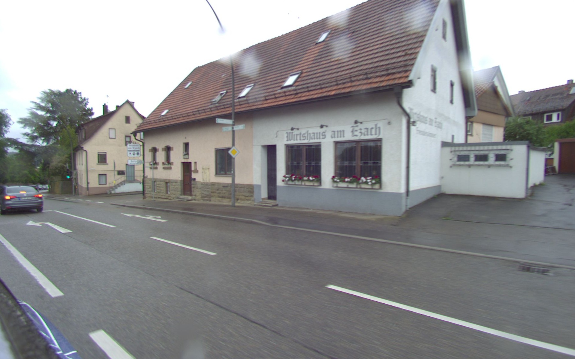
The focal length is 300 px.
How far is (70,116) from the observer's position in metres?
50.6

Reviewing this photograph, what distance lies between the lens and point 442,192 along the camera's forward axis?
13766mm

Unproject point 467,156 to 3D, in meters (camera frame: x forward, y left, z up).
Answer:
(13.26, -8.16, 0.93)

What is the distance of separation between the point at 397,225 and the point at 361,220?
1544mm

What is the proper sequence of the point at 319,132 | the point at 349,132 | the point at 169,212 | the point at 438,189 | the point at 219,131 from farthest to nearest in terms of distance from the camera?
the point at 219,131, the point at 169,212, the point at 438,189, the point at 319,132, the point at 349,132

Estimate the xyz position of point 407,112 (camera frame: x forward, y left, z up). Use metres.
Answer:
(10.05, -4.20, 2.17)

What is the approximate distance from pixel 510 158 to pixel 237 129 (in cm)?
1173

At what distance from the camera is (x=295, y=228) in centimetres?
1305

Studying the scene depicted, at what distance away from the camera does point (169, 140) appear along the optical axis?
68.5ft

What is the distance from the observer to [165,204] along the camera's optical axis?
18.8m

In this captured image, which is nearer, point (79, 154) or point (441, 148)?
point (441, 148)

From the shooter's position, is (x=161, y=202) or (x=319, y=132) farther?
(x=161, y=202)

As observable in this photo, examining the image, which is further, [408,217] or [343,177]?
[343,177]

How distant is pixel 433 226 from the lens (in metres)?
8.69

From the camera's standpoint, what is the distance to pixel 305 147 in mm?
15022

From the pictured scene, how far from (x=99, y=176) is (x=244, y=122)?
2734cm

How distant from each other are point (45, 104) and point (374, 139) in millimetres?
65545

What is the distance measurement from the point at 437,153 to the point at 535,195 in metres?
4.03

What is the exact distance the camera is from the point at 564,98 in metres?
33.1

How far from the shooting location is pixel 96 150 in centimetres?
3423

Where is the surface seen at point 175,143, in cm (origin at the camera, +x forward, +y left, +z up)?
(2020, 723, 228)

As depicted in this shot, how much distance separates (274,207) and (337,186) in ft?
11.4

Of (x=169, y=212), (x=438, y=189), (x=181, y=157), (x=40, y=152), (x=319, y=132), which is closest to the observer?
(x=319, y=132)
